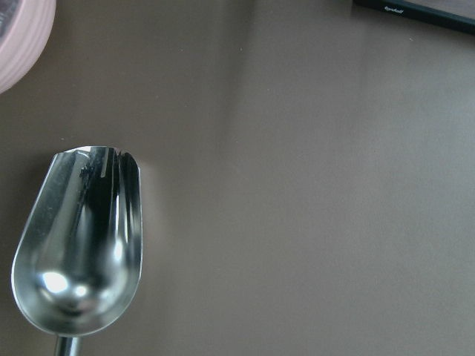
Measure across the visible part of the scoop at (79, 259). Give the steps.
Real size ≈ 14.6 cm
Edge pixels: (54, 333), (117, 150)
Size in pixels = √((117 − 54)² + (333 − 150)²) = 194 px
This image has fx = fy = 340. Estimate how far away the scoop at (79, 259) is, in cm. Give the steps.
Depth = focal length × real size / size in pixels = 340 × 14.6 / 194 = 25.6 cm
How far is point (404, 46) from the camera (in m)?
0.298
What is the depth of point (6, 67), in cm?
21.5
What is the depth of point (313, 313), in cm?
30.8
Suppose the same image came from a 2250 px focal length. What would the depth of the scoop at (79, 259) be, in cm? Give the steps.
Depth = focal length × real size / size in pixels = 2250 × 14.6 / 194 = 169.3 cm
